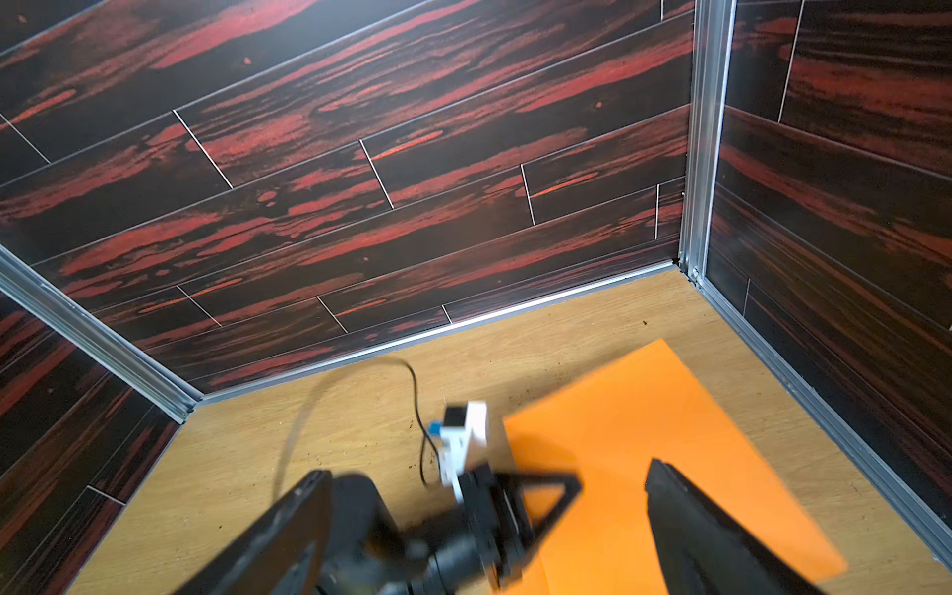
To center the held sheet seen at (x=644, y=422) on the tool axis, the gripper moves 16.2 centimetres right and 16.9 centimetres down.
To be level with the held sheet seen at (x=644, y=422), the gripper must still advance 18.6 centimetres.
